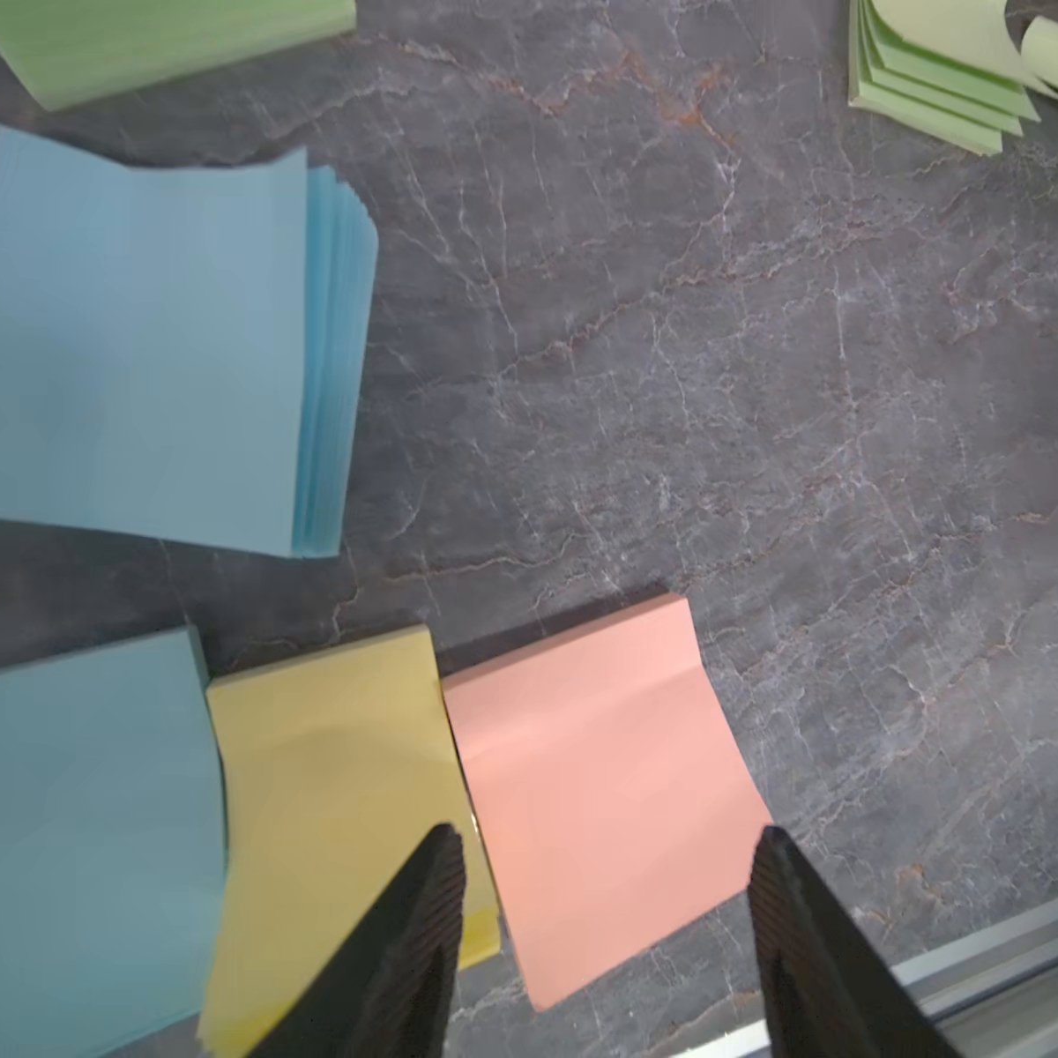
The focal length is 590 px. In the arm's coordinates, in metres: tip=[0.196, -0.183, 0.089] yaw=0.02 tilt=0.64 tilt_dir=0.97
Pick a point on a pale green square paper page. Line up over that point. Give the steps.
Pale green square paper page: pixel (81, 49)
Where the gripper would land: (495, 733)
Offset right in the image ≈ -0.093 m
Offset up in the image ≈ 0.148 m
Image right, in the arm's axes = (cos(yaw), sin(yaw)) = (cos(0.02), sin(0.02)) = (1.000, 0.020)
Image up, in the arm's axes = (-sin(yaw), cos(yaw)) = (-0.020, 1.000)
Move = offset right × image right + offset up × image up = -0.093 × (1.000, 0.020) + 0.148 × (-0.020, 1.000) = (-0.096, 0.146) m
Target = tip + move = (0.196, -0.183) + (-0.096, 0.146) = (0.100, -0.037) m
Distance to move = √((-0.096)² + 0.146²) = 0.175 m
Already lined up (within 0.02 m)? 0.175 ≥ 0.02, so no
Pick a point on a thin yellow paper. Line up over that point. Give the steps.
Thin yellow paper: pixel (333, 733)
Where the gripper would land: (495, 733)
Offset right in the image ≈ -0.040 m
Offset up in the image ≈ 0.004 m
Image right, in the arm's axes = (cos(yaw), sin(yaw)) = (cos(0.02), sin(0.02)) = (1.000, 0.020)
Image up, in the arm's axes = (-sin(yaw), cos(yaw)) = (-0.020, 1.000)
Move = offset right × image right + offset up × image up = -0.040 × (1.000, 0.020) + 0.004 × (-0.020, 1.000) = (-0.040, 0.003) m
Target = tip + move = (0.196, -0.183) + (-0.040, 0.003) = (0.156, -0.180) m
Distance to move = √((-0.040)² + 0.003²) = 0.040 m
Already lined up (within 0.02 m)? 0.040 ≥ 0.02, so no
